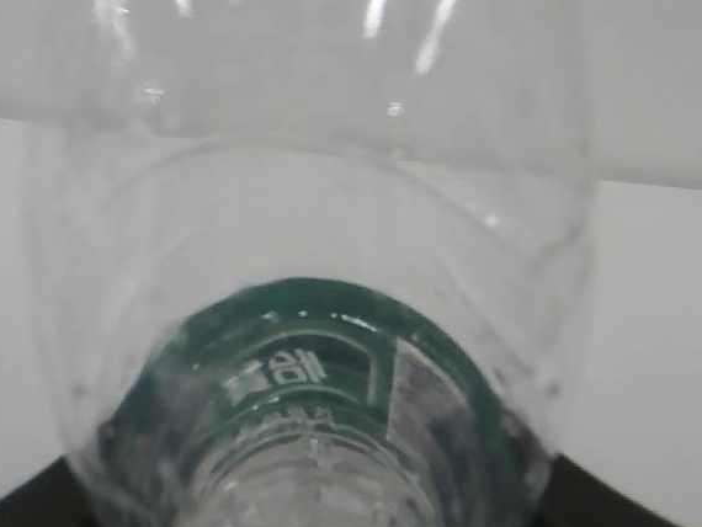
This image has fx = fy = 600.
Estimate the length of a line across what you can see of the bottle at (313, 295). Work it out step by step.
True span ≈ 23.4 cm
Edges: (37, 295), (584, 295)
Span in pixels = 584 - 37 = 547 px
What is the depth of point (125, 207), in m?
0.297
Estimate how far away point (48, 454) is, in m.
0.185
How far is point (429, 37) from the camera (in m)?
0.345
